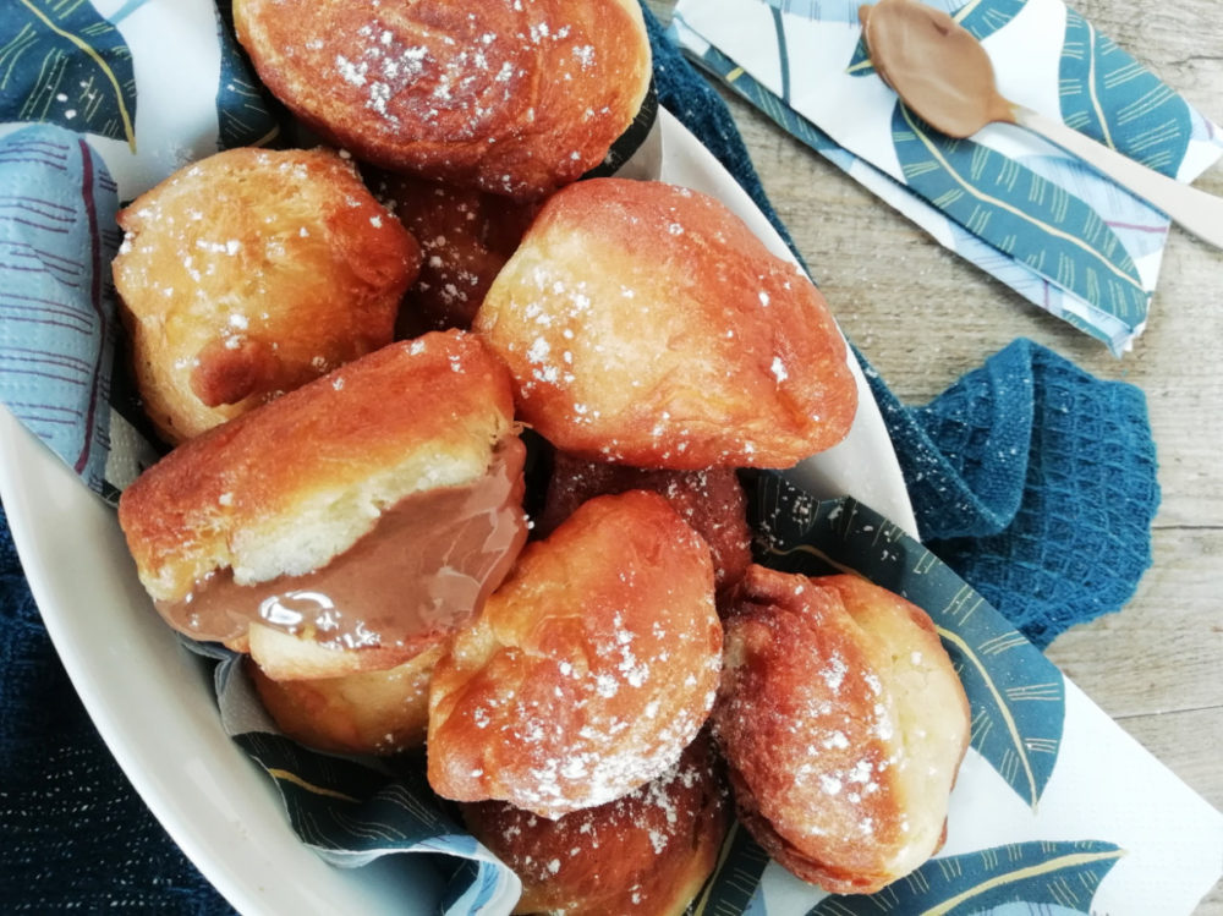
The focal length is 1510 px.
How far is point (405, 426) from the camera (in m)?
0.297
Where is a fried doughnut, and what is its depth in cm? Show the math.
Location: (339, 511)
Opposite edges: (152, 592), (515, 434)
Span in the image = √((515 - 152)² + (592 - 434)²) = 396 px
Real span ≈ 7.8 cm
Distance from the camera = focal length × real span / span in the image = 1510 × 7.8 / 396 = 29.7 cm
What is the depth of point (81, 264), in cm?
32.0
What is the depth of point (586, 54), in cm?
33.2
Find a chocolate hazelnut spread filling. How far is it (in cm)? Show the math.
Location: (384, 572)
Opposite edges: (197, 638), (524, 521)
Span in the image = √((524 - 197)² + (638 - 521)²) = 347 px
Real span ≈ 6.8 cm
Distance from the camera = focal length × real span / span in the image = 1510 × 6.8 / 347 = 29.6 cm
